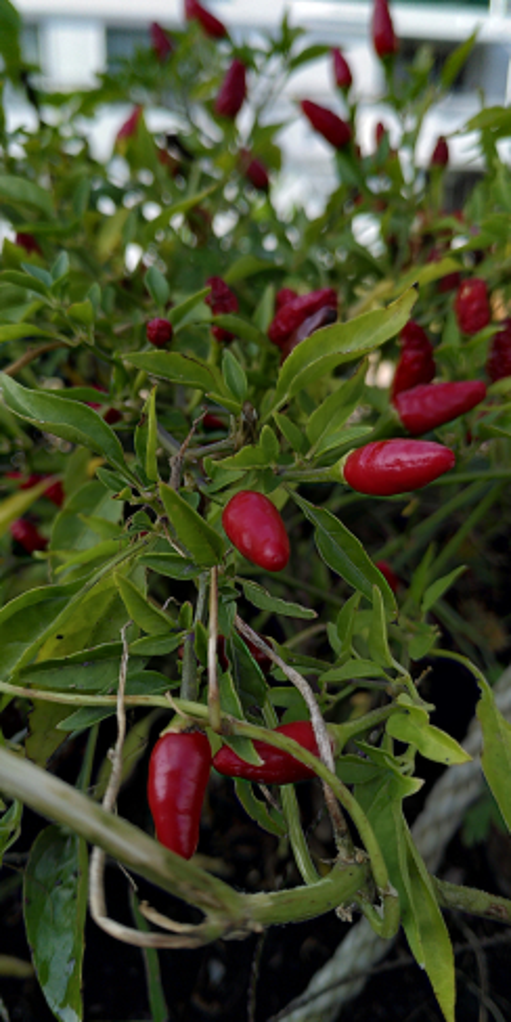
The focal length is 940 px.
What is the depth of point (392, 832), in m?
0.202
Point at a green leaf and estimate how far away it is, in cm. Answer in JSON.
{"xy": [340, 346], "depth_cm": 21.3}
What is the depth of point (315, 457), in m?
0.223
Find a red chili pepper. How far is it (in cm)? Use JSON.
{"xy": [179, 788], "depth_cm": 19.2}
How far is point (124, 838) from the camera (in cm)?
15.6
